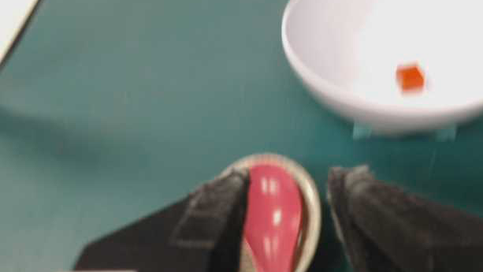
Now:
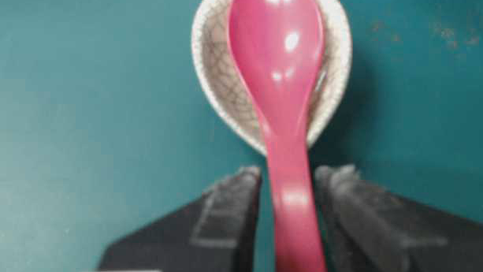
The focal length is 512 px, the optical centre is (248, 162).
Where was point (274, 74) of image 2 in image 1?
[266, 238]
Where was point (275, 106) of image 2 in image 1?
[266, 264]
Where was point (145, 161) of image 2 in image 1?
out of view
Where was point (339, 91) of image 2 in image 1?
[311, 253]
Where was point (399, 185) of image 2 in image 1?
out of view
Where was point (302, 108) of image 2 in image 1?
[285, 266]
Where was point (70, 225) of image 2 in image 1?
out of view
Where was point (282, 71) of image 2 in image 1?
[272, 236]
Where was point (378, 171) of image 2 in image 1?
out of view
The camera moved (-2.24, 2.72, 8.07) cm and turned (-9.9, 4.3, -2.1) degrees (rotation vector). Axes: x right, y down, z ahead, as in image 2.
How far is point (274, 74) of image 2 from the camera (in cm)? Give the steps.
In image 1: (266, 238)
Lens distortion: small
Without the rotation = (266, 238) rotated by (9.9, -4.3, 2.1) degrees = (226, 149)
Shift in y = 149 - 74 = 75 px
Pixels from centre = 149 - 162 = -13 px
Depth = (focal length * move down - pixels from centre * move ahead) / shift = (512 * 2.72 - (-13) * 8.07) / 75 = (1392.64 - (-104.91)) / 75 = 1497.55 / 75 = 20.0 cm
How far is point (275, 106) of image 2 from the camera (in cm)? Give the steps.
In image 1: (266, 264)
Lens distortion: small
Without the rotation = (266, 264) rotated by (9.9, -4.3, 2.1) degrees = (225, 174)
Shift in y = 174 - 106 = 68 px
Pixels from centre = 174 - 162 = 12 px
Depth = (focal length * move down - pixels from centre * move ahead) / shift = (512 * 2.72 - 12 * 8.07) / 68 = (1392.64 - 96.84) / 68 = 1295.8 / 68 = 19.1 cm
